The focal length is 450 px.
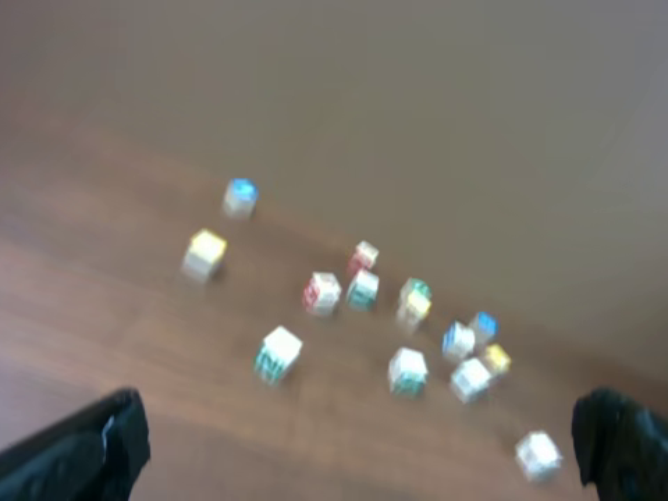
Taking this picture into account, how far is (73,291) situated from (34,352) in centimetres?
7.1

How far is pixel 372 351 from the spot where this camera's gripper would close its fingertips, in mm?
434

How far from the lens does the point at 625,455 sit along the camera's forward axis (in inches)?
2.99

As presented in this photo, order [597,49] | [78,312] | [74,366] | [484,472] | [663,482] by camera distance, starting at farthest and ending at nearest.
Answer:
[597,49] > [484,472] > [78,312] > [74,366] > [663,482]

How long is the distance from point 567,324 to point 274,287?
1.793ft

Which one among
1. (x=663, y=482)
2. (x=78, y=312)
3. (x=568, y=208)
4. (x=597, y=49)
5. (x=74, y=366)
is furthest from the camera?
(x=568, y=208)

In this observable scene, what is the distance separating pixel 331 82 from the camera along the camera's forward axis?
583 millimetres

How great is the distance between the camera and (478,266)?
28.26 inches

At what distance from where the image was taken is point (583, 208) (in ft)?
2.141

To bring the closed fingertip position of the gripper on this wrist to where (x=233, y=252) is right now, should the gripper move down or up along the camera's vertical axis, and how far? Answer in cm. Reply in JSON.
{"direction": "up", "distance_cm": 3.1}

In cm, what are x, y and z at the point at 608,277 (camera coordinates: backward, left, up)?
(-71.6, -45.9, -4.5)

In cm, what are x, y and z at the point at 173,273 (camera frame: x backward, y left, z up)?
(-47.4, 16.3, -2.3)

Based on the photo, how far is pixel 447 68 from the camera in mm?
565

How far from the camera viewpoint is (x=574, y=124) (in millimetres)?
590

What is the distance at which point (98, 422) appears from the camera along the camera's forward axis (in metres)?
0.081

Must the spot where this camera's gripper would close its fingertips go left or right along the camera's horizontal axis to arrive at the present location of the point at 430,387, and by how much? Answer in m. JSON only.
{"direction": "right", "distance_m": 0.105}

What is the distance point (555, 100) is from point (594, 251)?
262 mm

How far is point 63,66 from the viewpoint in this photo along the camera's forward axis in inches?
23.29

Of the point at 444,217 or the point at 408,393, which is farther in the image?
the point at 444,217

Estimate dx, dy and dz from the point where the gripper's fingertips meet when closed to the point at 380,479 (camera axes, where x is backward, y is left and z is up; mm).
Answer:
(-293, -34, -165)

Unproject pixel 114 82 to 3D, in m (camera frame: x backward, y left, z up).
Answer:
(-0.599, 0.279, 0.215)

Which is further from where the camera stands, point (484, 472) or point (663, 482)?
point (484, 472)

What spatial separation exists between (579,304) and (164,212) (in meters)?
0.667

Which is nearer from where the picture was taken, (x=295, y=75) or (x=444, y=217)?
(x=295, y=75)

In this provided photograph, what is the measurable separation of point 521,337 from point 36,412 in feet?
2.105

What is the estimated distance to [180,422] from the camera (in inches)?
13.85

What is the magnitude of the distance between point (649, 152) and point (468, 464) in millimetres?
498
